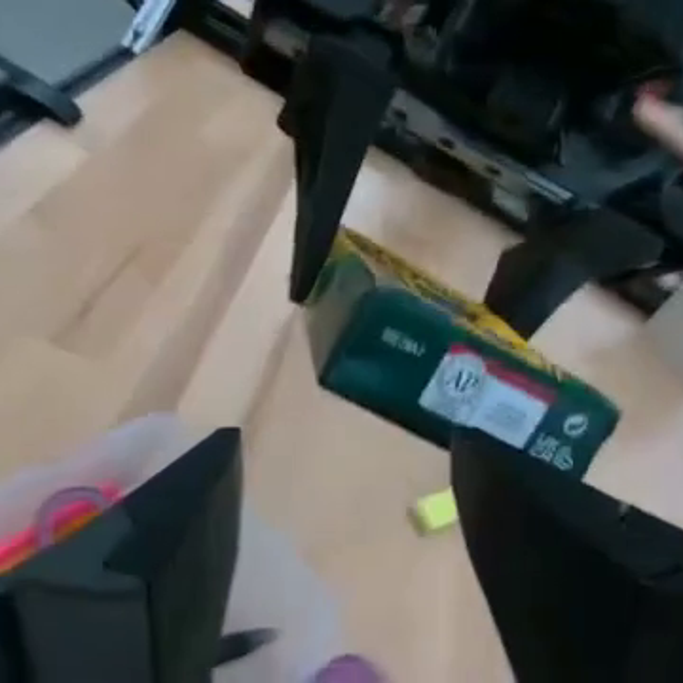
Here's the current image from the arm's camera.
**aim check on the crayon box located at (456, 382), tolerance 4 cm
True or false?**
true

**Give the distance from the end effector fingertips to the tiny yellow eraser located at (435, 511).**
Close to 28.7 cm.

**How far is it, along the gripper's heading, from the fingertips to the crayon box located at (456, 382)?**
About 3.2 cm.

